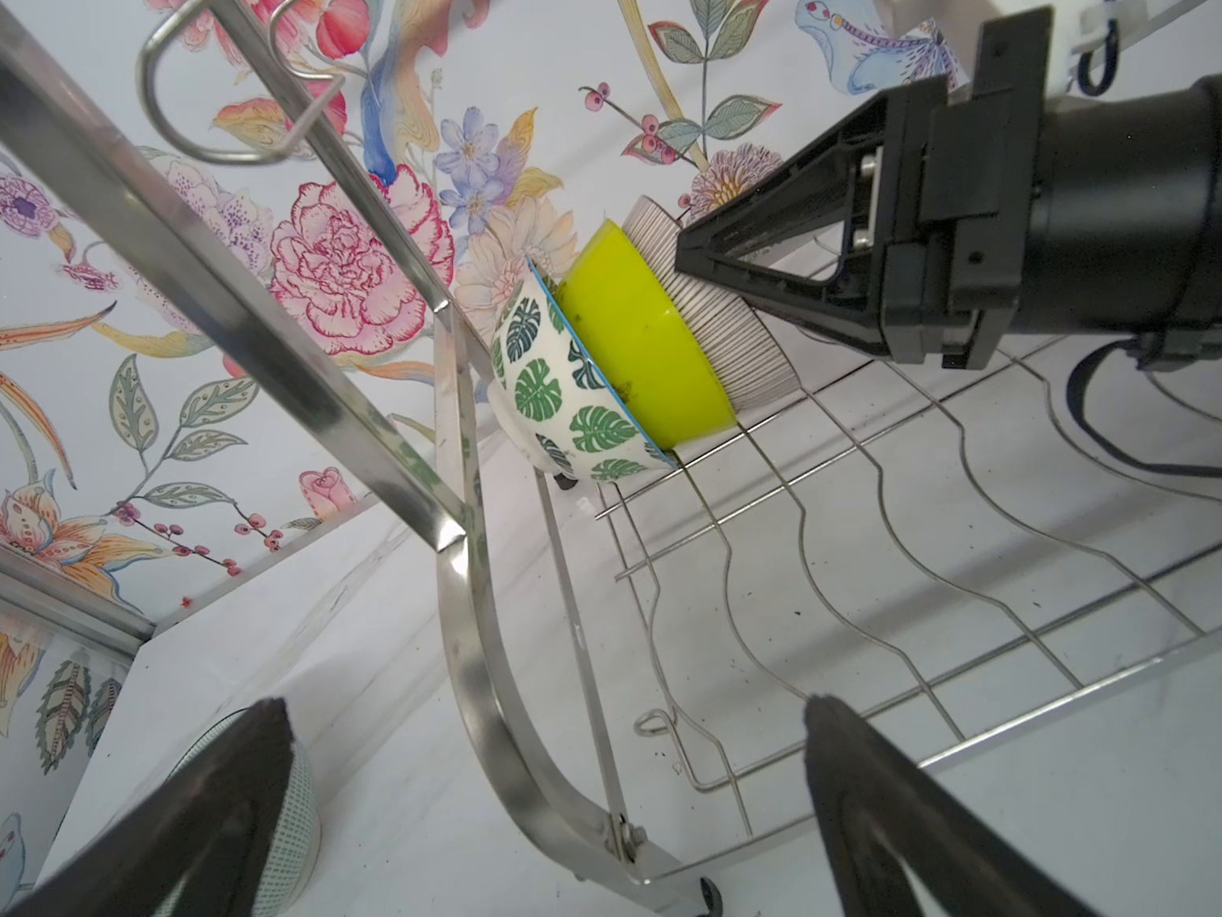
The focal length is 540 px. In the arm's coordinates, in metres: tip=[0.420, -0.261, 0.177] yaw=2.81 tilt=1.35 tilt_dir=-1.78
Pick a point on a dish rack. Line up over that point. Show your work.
Dish rack: at (891, 641)
Going straight down, the gripper lands at: (766, 911)
Gap right in the picture ~ 0.077 m
Gap up in the picture ~ 0.075 m
Picture right, in the arm's axes = (cos(yaw), sin(yaw)) = (cos(2.81), sin(2.81)) = (-0.946, 0.326)
Picture up, in the arm's axes = (-sin(yaw), cos(yaw)) = (-0.326, -0.946)
Move = gap right * picture right + gap up * picture up = 0.077 * (-0.946, 0.326) + 0.075 * (-0.326, -0.946) = (-0.097, -0.046) m
Target = tip + move = (0.420, -0.261) + (-0.097, -0.046) = (0.323, -0.307) m
Distance to move = sqrt((-0.097)**2 + (-0.046)**2) = 0.107 m
Lined up before moving (within 0.02 m)? 0.107 >= 0.02, so no
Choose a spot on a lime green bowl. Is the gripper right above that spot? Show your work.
Lime green bowl: at (611, 297)
Going straight down, the gripper lands at: (766, 911)
Gap right in the picture ~ 0.023 m, after correcting for the viewing angle (in raw pixels, the point is left of the landing spot)
Gap up in the picture ~ 0.163 m
Picture right, in the arm's axes = (cos(yaw), sin(yaw)) = (cos(2.81), sin(2.81)) = (-0.946, 0.326)
Picture up, in the arm's axes = (-sin(yaw), cos(yaw)) = (-0.326, -0.946)
Move = gap right * picture right + gap up * picture up = 0.023 * (-0.946, 0.326) + 0.163 * (-0.326, -0.946) = (-0.075, -0.147) m
Target = tip + move = (0.420, -0.261) + (-0.075, -0.147) = (0.345, -0.408) m
Distance to move = sqrt((-0.075)**2 + (-0.147)**2) = 0.165 m
Lined up (within 0.02 m)? 0.165 >= 0.02, so no
